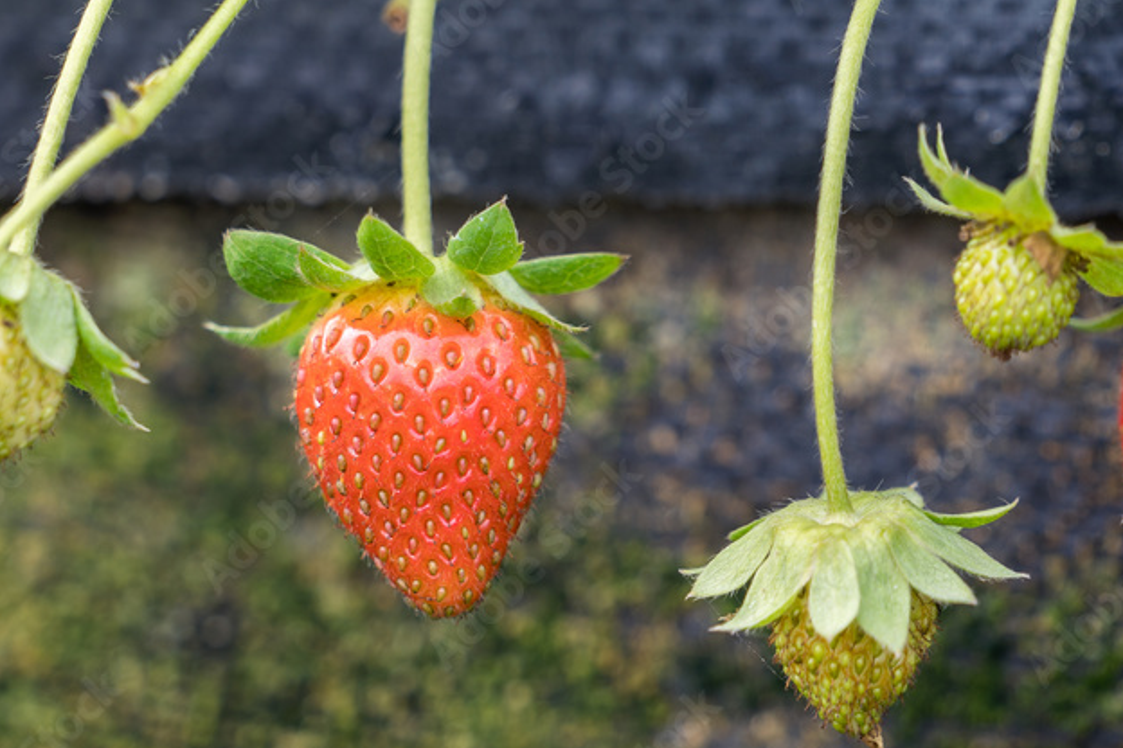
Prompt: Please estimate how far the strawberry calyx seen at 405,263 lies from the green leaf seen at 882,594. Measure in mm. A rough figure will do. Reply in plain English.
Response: About 64 mm.

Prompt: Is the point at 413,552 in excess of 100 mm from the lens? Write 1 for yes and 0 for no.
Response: 1

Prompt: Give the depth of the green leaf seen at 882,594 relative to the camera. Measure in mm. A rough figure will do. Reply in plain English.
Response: That's 216 mm.

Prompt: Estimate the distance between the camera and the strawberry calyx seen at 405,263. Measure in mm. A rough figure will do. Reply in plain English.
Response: Approximately 229 mm.

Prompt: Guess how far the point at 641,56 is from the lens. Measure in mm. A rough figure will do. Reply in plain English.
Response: Maybe 285 mm.

